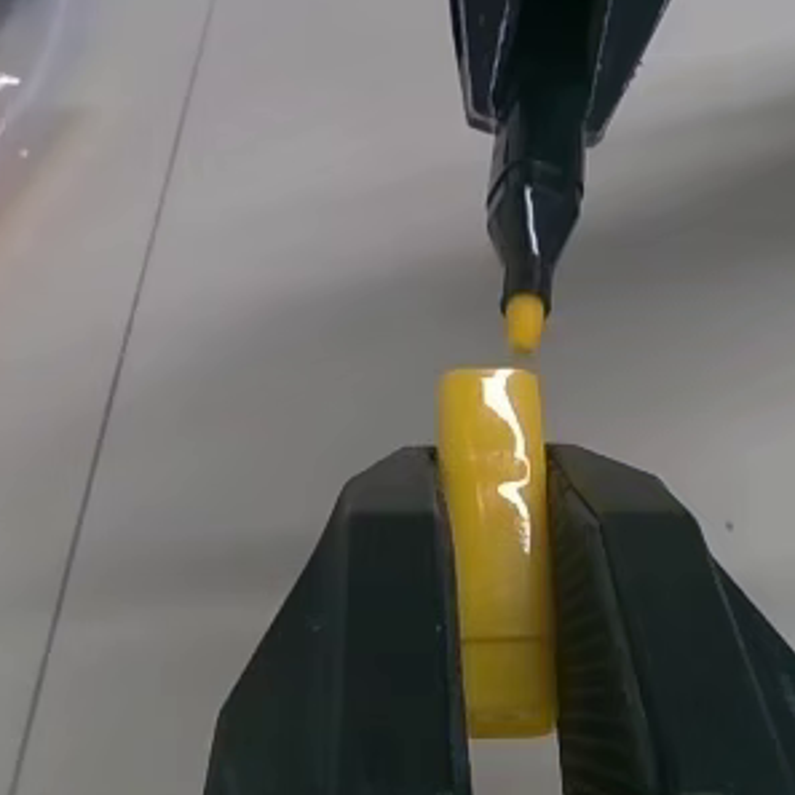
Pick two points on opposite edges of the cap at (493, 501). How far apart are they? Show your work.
Physical size ≈ 3.2 cm
Edges: (487, 369), (505, 738)
Apparent size = √((505 − 487)² + (738 − 369)²) = 369 px
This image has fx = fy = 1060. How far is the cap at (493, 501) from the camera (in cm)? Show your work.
Distance = focal length × physical size ÷ apparent size = 1060 × 3.2 ÷ 369 = 9.2 cm
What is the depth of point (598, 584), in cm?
7.4
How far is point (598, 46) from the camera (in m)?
0.126
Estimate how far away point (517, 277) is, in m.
0.117
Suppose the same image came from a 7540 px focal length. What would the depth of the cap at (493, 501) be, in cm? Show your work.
Distance = focal length × physical size ÷ apparent size = 7540 × 3.2 ÷ 369 = 65.4 cm
